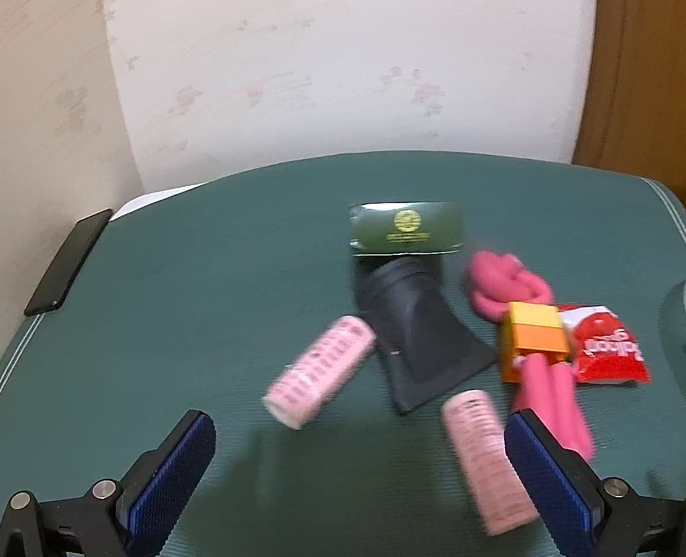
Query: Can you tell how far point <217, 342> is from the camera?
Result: I'd say 223 mm.
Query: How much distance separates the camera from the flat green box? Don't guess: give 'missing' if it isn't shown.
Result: The camera is 197 mm from the flat green box.
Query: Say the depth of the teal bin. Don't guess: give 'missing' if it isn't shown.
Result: missing
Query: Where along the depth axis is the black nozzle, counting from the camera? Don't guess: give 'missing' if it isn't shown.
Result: Looks like 181 mm.
